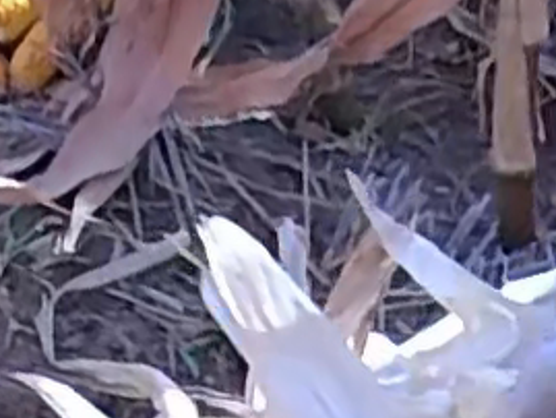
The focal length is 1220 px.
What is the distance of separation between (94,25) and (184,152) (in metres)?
0.182

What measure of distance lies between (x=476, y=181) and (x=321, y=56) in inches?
7.89

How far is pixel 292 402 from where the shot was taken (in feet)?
2.124

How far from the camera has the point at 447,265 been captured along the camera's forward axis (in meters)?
0.739

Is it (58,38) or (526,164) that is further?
(58,38)

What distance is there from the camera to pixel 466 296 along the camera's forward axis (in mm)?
723

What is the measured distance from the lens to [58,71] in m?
1.159

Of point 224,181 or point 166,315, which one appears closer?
point 166,315

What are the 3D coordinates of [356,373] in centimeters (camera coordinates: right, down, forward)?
(4.2, 8.8, 66.2)

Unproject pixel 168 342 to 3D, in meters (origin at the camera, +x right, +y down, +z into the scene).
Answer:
(-0.086, 0.105, 0.961)

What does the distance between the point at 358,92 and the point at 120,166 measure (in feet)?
0.849

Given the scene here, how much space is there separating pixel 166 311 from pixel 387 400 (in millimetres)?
345

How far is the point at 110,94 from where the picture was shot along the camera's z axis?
111.4 cm

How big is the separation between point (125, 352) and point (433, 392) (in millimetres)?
335

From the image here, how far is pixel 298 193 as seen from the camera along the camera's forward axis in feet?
3.503

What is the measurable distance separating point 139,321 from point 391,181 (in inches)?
10.69

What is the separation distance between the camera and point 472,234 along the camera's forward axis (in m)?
1.000

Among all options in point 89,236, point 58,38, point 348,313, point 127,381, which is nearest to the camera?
point 348,313

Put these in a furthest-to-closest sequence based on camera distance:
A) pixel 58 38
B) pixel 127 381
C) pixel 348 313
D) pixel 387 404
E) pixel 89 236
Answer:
pixel 58 38 → pixel 89 236 → pixel 127 381 → pixel 348 313 → pixel 387 404

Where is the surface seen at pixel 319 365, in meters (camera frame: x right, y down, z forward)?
(0.021, 0.082, 0.649)

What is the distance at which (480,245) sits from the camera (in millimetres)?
989

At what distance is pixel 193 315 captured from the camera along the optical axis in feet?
3.191
